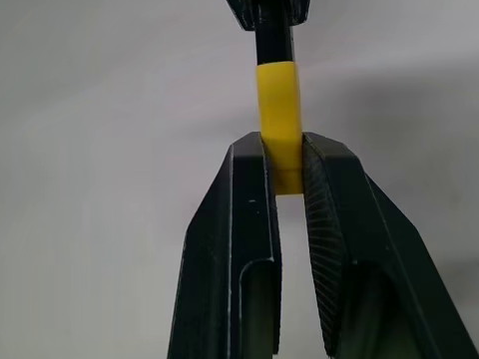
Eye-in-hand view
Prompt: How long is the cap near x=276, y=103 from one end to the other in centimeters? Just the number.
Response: 3.1

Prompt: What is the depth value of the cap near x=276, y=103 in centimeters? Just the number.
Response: 9.2

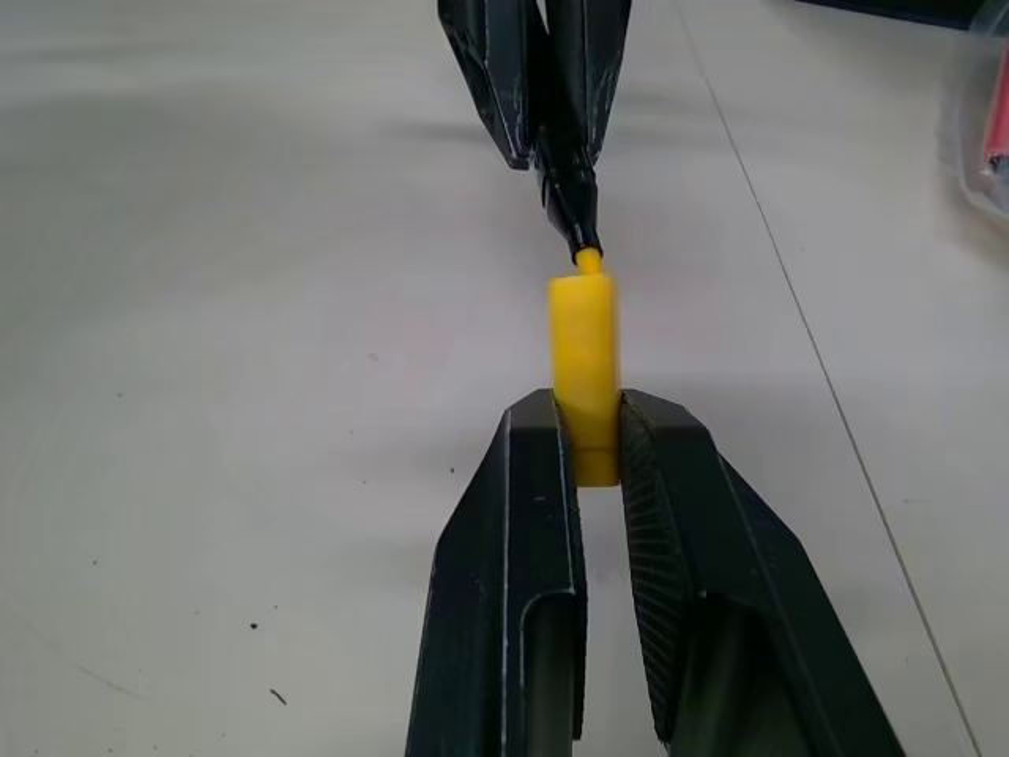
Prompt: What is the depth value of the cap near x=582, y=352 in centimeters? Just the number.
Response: 9.2

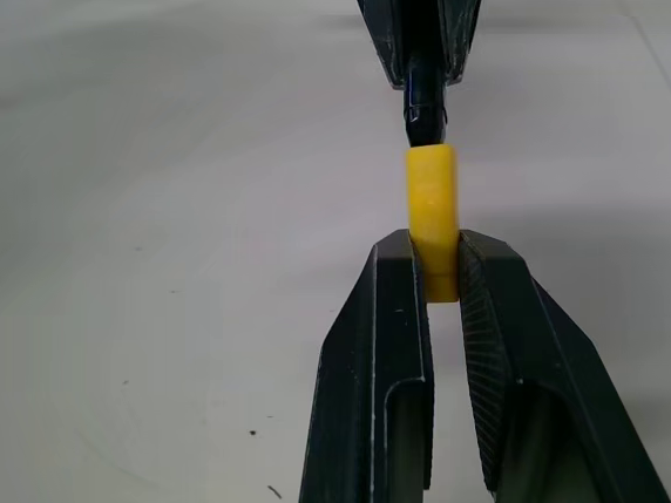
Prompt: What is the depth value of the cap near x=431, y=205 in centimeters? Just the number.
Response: 9.4

